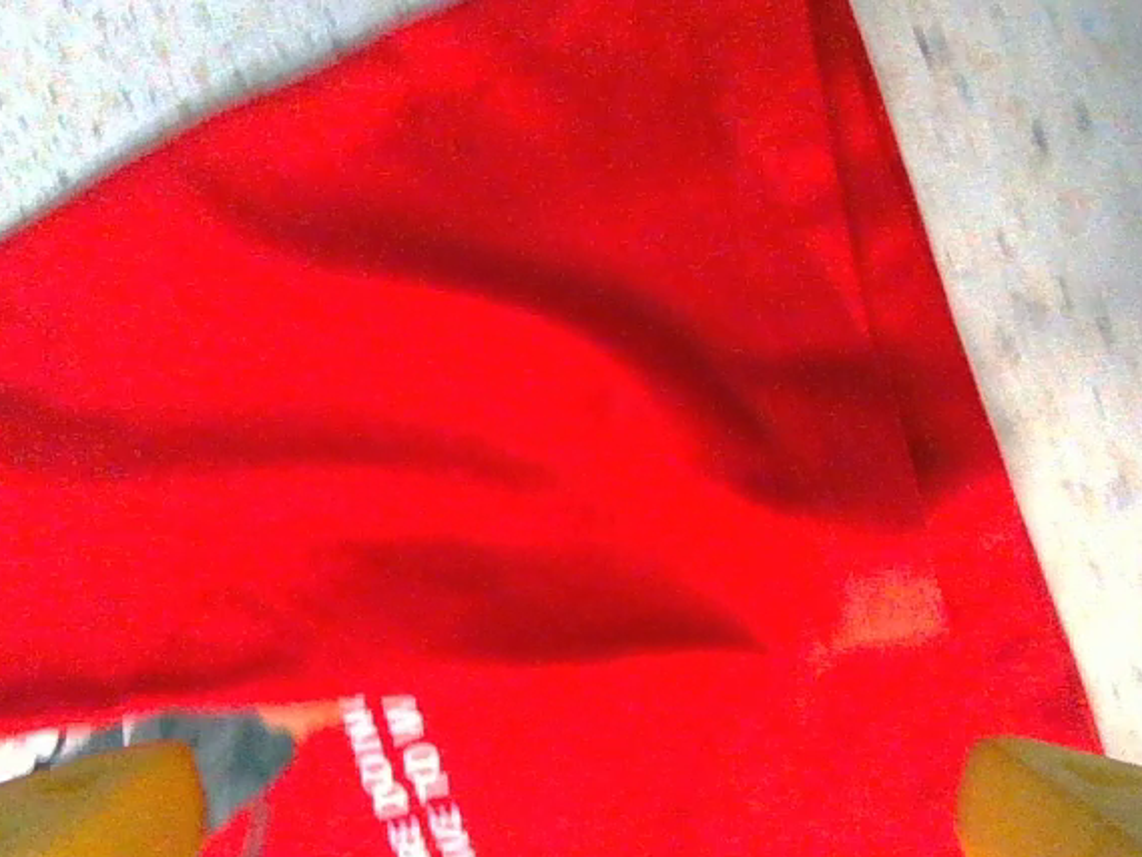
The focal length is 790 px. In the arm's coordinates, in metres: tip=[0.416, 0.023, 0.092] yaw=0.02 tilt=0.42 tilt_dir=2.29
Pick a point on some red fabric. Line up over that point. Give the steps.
Red fabric: pixel (508, 376)
Spot straight below the gripper: (676, 602)
Offset right in the image ≈ -0.036 m
Offset up in the image ≈ 0.048 m
Image right, in the arm's axes = (cos(yaw), sin(yaw)) = (cos(0.02), sin(0.02)) = (1.000, 0.020)
Image up, in the arm's axes = (-sin(yaw), cos(yaw)) = (-0.020, 1.000)
Move = offset right × image right + offset up × image up = -0.036 × (1.000, 0.020) + 0.048 × (-0.020, 1.000) = (-0.037, 0.047) m
New position = tip + move = (0.416, 0.023) + (-0.037, 0.047) = (0.379, 0.070) m
Distance to move = √((-0.037)² + 0.047²) = 0.060 m
Already lined up (within 0.02 m)? 0.060 ≥ 0.02, so no
